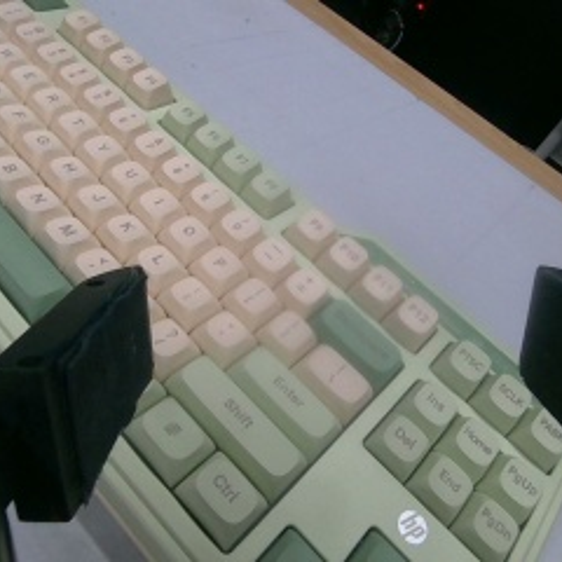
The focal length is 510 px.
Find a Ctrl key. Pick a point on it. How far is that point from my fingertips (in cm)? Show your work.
Where the fingertips would meet: at (336, 310), depth ~ 11.2 cm
Ctrl key: at (218, 497), depth ~ 14.3 cm
Forward = object depth - fingertip depth = 14.3 - 11.2 = 3.1 cm
Right of the fingertips ~ -3.1 cm
Down from the fingertips ~ 5.5 cm
Straight-line distance = sqrt(forward**2 + right**2 + down**2) = sqrt(3.1**2 + (-3.1)**2 + 5.5**2) = 7.0 cm
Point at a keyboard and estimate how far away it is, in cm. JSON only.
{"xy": [343, 436], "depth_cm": 17.4}
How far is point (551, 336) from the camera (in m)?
0.091
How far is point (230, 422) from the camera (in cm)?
15.8
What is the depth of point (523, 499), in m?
0.170
